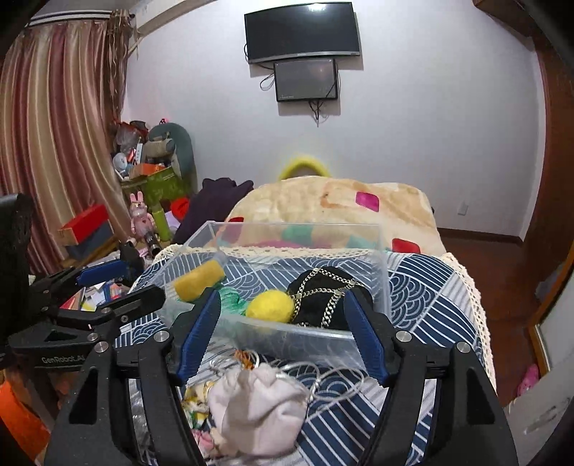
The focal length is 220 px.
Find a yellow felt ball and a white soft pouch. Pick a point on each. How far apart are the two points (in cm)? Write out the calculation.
Yellow felt ball: at (271, 307), depth ≈ 20.2 cm
White soft pouch: at (258, 405), depth ≈ 12.5 cm
Difference across the image ≈ 5.6 cm
Depth difference = 20.2 - 12.5 = 7.7 cm
Straight-line distance = √(difference across the image² + depth difference²) = √(5.6² + 7.7²) = 9.5 cm
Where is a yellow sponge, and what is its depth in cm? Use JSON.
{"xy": [199, 281], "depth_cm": 22.4}
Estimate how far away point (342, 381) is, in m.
0.173
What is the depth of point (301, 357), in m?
0.192
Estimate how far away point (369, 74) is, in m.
1.044
